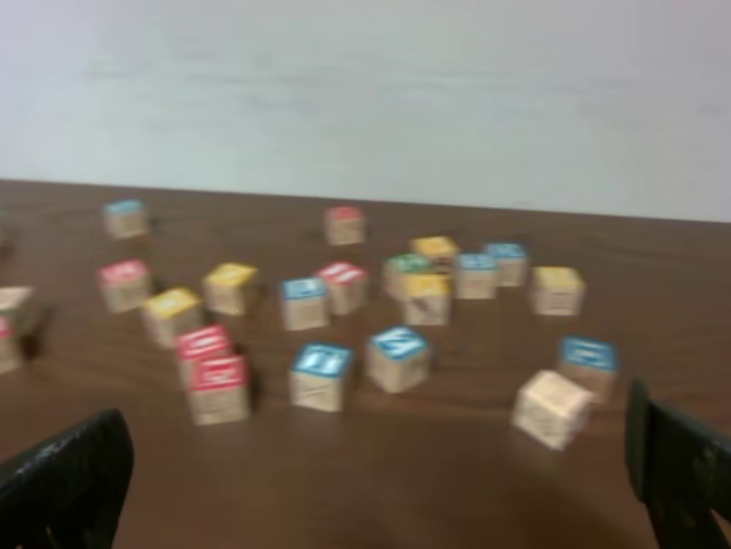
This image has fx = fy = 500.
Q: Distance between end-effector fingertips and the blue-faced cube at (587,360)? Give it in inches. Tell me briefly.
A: approx 10.6 inches
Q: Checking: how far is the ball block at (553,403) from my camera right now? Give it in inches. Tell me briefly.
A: About 11.6 inches from the camera.
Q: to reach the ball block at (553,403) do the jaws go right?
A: Yes
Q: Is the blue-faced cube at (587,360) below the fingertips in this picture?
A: No.
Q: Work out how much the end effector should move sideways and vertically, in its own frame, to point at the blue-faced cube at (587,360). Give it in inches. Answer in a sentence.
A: It's 5.5 inches to the right and 4.6 inches down.
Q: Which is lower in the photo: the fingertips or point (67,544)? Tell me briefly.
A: Point (67,544) is lower in the photo.
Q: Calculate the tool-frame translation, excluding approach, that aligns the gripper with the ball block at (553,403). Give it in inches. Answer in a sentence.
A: To line the gripper up with the ball block at (553,403) in its own frame, it should move 4.2 inches to the right and 4.8 inches down.
